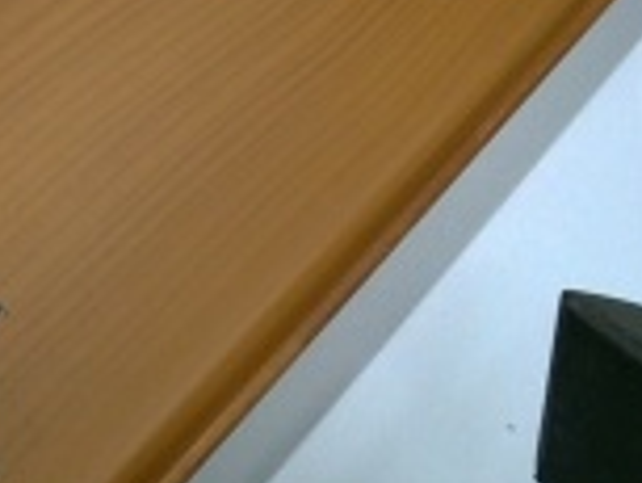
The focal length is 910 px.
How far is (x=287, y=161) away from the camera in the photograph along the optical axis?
15.7 cm

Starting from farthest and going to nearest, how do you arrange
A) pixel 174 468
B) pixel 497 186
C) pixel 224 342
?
1. pixel 497 186
2. pixel 224 342
3. pixel 174 468

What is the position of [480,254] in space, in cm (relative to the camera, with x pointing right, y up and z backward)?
(2.6, -0.2, -16.0)

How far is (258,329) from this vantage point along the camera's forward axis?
142 mm

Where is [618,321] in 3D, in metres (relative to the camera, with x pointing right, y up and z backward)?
(0.029, -0.008, -0.095)

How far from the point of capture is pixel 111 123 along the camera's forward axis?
153 mm

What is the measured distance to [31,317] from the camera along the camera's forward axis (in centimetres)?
13.5

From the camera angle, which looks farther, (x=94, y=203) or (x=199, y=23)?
(x=199, y=23)

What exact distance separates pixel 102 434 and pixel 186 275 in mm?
29

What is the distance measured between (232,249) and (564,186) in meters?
0.06

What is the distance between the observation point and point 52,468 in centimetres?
12.5

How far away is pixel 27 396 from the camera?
0.424ft

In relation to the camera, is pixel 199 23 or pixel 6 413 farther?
pixel 199 23

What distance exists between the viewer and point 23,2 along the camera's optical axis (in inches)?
6.33

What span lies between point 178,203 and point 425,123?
0.154 ft

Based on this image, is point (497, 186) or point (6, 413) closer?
point (6, 413)

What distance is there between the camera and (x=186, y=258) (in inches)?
5.72

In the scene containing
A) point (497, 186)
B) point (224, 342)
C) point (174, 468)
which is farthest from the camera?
point (497, 186)

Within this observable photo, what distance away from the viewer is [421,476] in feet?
0.46

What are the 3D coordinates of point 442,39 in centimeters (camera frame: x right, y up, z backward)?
(2.1, 3.7, -17.6)

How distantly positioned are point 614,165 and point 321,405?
7.2 centimetres

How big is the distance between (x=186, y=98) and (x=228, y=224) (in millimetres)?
25

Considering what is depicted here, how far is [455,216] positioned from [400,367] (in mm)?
30
